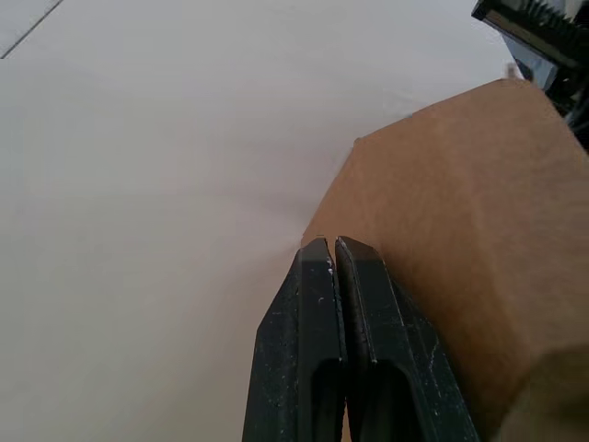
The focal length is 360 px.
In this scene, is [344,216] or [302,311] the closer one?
[302,311]

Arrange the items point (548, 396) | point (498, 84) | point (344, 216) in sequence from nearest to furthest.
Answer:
point (548, 396)
point (498, 84)
point (344, 216)

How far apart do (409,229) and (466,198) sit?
1.5 centimetres

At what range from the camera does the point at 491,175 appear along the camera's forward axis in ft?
0.23

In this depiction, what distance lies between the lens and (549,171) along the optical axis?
67 mm

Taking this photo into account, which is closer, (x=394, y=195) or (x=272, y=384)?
(x=272, y=384)

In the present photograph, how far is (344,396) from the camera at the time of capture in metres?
0.06

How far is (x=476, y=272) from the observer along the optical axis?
6.4 centimetres

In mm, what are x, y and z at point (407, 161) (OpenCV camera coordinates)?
(27, -14, 86)

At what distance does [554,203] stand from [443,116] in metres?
0.03

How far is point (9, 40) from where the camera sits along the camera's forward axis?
190 millimetres

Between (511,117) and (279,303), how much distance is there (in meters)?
0.06

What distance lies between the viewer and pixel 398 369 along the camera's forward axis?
5.5 centimetres

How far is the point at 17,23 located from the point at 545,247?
26.5 centimetres

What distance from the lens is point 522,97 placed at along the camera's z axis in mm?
76

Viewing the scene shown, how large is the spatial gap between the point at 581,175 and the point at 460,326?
35mm

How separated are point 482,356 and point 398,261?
2.8 cm

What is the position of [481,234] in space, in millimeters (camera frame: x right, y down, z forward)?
(34, 3, 65)

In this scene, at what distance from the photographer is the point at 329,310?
66mm

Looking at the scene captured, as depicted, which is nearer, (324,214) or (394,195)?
(394,195)

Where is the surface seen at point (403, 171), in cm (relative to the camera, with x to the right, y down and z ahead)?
(2.6, -1.1, 8.6)

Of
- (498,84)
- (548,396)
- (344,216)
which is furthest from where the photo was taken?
(344,216)

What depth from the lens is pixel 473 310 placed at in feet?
0.21
